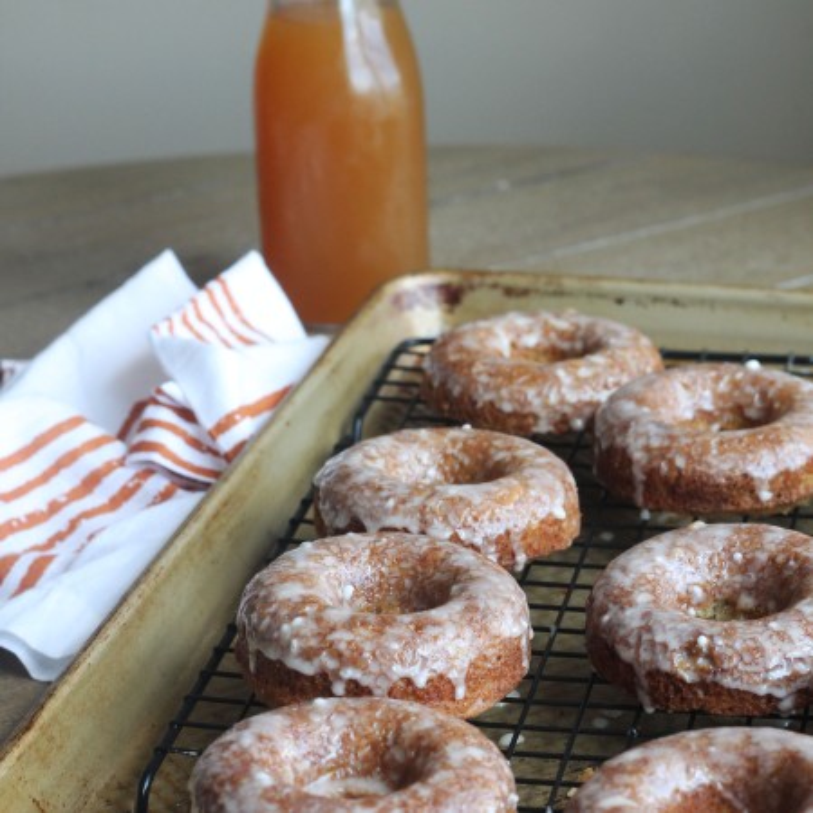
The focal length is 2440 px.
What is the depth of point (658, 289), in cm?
91.4
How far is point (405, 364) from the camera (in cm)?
92.1
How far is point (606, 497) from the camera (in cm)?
80.9
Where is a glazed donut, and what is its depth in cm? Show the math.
Pixel: (383, 624)
Opposite edges: (239, 620), (528, 627)
Apparent span = √((528 − 239)² + (627 − 620)²) = 289 px
Real span ≈ 8.0 cm
Depth = focal length × real span / apparent span = 2440 × 8.0 / 289 = 67.5 cm
